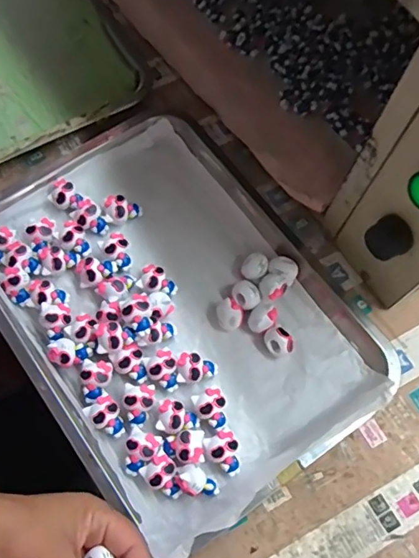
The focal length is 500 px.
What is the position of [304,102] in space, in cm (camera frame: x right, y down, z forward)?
(9.2, -17.1, 51.8)

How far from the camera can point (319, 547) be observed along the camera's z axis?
14.59 inches

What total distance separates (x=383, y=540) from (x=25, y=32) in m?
0.606

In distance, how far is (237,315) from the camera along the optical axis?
0.417 meters

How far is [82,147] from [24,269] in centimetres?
13.4

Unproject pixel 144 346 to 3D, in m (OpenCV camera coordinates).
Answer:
(-0.054, 0.057, 0.407)

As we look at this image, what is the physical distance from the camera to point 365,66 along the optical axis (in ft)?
1.763

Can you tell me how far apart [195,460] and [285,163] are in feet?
0.945

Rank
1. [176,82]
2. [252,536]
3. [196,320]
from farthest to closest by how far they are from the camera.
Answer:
1. [176,82]
2. [196,320]
3. [252,536]

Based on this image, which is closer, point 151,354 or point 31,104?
point 151,354

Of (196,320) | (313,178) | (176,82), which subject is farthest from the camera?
(176,82)

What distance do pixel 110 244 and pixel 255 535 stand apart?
0.875ft

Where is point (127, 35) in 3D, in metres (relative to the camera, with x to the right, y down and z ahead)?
(-0.091, -0.264, 0.566)

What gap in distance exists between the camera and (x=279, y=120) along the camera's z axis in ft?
1.683

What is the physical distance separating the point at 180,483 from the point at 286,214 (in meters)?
0.267

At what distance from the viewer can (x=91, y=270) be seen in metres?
0.419

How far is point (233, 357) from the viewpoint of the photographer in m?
0.421

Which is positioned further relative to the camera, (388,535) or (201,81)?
(201,81)

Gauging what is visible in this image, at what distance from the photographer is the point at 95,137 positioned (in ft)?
1.591

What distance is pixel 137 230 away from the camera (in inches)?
18.25

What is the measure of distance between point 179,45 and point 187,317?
1.008 feet

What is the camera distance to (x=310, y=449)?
37.6 centimetres
